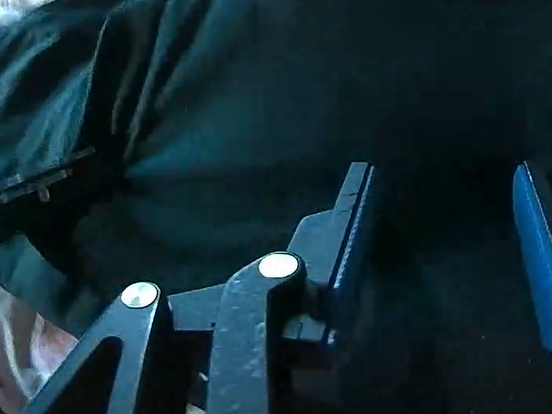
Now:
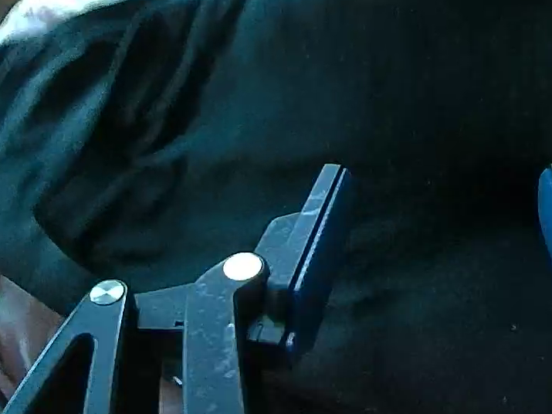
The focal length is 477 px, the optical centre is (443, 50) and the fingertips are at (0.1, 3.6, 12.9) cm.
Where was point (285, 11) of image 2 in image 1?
[253, 6]
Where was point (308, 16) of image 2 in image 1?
[276, 11]
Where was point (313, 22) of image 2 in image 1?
[279, 17]
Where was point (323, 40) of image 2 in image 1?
[289, 36]
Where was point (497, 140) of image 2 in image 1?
[472, 136]
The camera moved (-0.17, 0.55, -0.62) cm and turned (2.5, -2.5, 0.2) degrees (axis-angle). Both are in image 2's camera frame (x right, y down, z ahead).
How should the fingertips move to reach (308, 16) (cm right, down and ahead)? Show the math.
In image 1: (276, 11)
Lens distortion: too large to triangulate
Estimated depth ≈ 17.4 cm
Right of the camera ≈ -5.1 cm
Down from the camera ≈ -1.3 cm
Offset = (right, down, depth) − fingertips = (-5.1, -1.3, 17.4) − (0.1, 3.6, 12.9) = (-5.2, -4.9, 4.5) cm
Would the fingertips close on that exact spot? no
